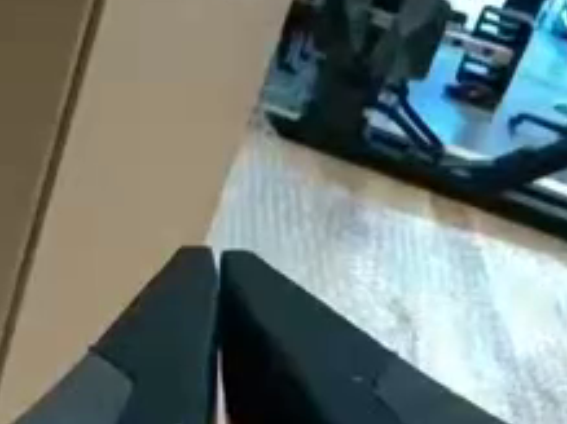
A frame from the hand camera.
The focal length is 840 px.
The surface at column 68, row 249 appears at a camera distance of 22.8 cm.
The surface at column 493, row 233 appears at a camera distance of 70.9 cm.
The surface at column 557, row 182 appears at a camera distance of 81.7 cm.
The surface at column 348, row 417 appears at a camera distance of 6.7 cm.
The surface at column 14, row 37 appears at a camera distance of 18.3 cm.
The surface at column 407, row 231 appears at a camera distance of 64.6 cm.
